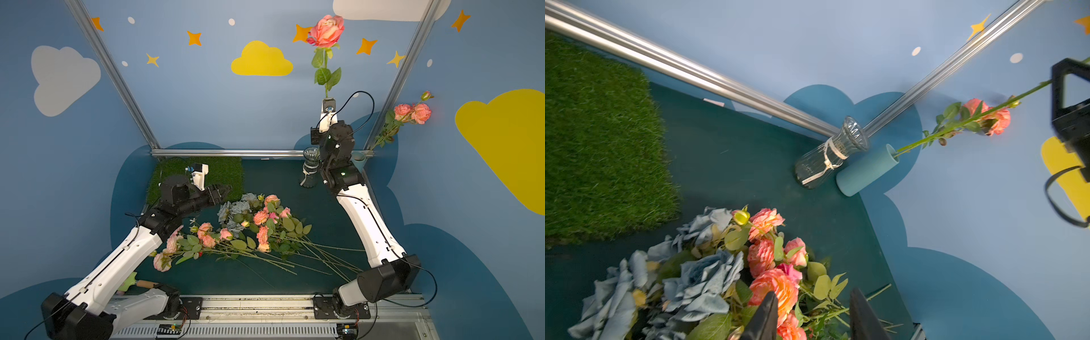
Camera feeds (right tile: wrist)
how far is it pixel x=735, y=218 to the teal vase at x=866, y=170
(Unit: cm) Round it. Around 44 cm, point to point.
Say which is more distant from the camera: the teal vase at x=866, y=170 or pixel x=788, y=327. The farther one is the teal vase at x=866, y=170.
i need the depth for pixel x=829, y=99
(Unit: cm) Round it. 62 cm or so.
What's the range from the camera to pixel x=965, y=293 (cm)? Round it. Depth: 60 cm.
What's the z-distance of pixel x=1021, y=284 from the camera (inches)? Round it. Around 21 in.
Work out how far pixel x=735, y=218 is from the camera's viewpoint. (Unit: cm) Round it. Maybe 33 cm.
